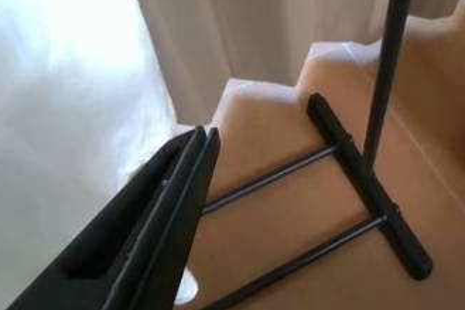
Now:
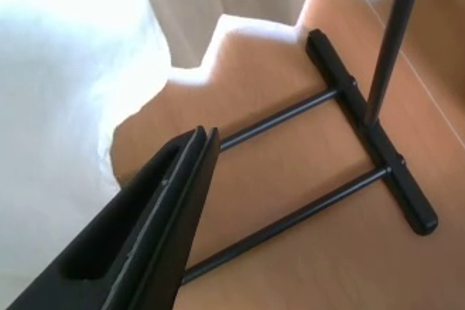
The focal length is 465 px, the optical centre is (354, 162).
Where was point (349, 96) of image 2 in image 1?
[347, 152]
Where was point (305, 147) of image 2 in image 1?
[306, 199]
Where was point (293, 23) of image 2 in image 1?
[294, 85]
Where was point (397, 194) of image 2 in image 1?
[393, 241]
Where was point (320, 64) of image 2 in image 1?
[319, 124]
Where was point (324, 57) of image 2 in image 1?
[323, 117]
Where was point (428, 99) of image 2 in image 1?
[420, 154]
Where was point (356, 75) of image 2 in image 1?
[353, 134]
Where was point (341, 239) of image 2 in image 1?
[340, 285]
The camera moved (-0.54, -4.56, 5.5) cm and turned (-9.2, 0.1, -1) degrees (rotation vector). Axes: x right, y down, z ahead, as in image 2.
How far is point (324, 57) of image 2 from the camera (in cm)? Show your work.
Match in image 1: (323, 117)
Lens distortion: small
Without the rotation = (323, 117) rotated by (9.2, -0.1, 1) degrees = (323, 39)
Disparity in y = 39 - 57 = -18 px
Pixels from centre = 39 - 162 = -123 px
Depth = (focal length * move down - pixels from centre * move ahead) / disparity = (465 * (-4.56) - (-123) * 5.5) / (-18) = (-2120.4 - (-676.5)) / (-18) = -1443.9 / (-18) = 80.2 cm
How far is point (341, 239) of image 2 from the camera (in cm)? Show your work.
Match in image 1: (340, 285)
Lens distortion: small
Without the rotation = (340, 285) rotated by (9.2, -0.1, 1) degrees = (338, 207)
Disparity in y = 207 - 239 = -32 px
Pixels from centre = 207 - 162 = 45 px
Depth = (focal length * move down - pixels from centre * move ahead) / disparity = (465 * (-4.56) - 45 * 5.5) / (-32) = (-2120.4 - 247.5) / (-32) = -2367.9 / (-32) = 74.0 cm
